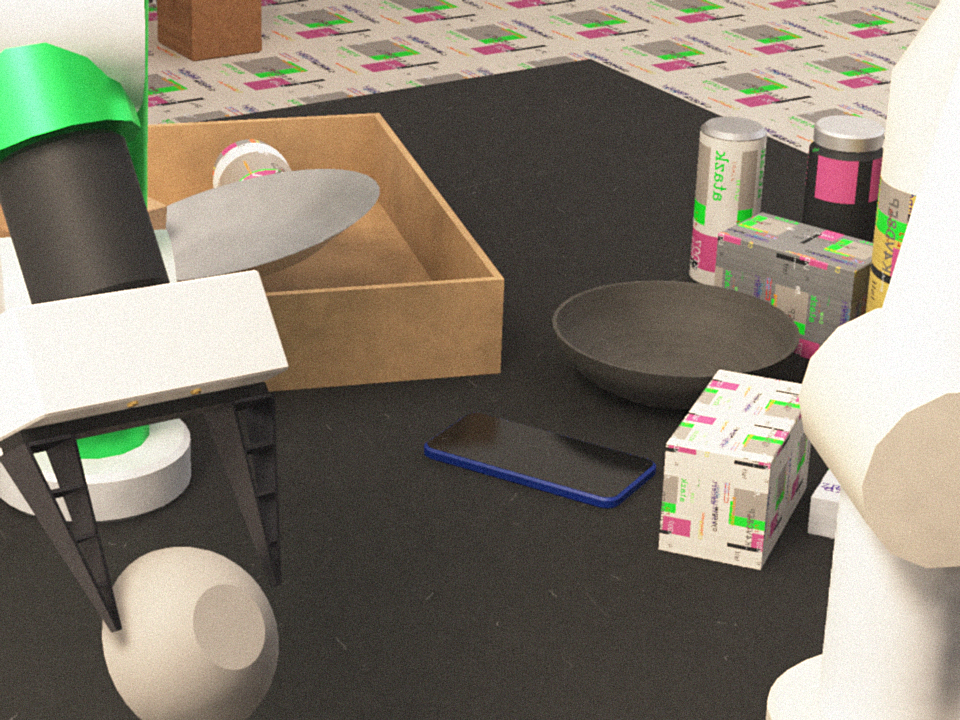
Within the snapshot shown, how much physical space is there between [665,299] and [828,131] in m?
0.200

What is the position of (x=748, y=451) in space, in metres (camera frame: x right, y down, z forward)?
(0.167, 0.057, 1.477)

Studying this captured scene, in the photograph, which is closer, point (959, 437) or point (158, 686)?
point (158, 686)

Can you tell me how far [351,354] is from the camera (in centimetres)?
172.3

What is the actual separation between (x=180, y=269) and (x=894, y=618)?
30.28 inches

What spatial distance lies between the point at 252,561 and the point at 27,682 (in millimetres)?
189

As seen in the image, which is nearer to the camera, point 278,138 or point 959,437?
point 959,437

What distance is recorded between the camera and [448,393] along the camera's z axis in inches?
67.93

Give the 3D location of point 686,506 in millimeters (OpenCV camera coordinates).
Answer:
(130, 92, 1496)

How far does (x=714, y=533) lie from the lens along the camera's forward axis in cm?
149.6

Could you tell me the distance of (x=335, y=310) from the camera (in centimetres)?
170.6

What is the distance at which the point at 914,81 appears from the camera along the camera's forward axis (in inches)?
65.71

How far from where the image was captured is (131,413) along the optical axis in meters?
1.009

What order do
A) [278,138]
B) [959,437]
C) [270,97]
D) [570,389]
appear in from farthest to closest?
[270,97] → [278,138] → [570,389] → [959,437]

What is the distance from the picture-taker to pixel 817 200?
1.897 m

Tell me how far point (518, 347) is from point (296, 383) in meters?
0.186

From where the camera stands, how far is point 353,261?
1952 millimetres
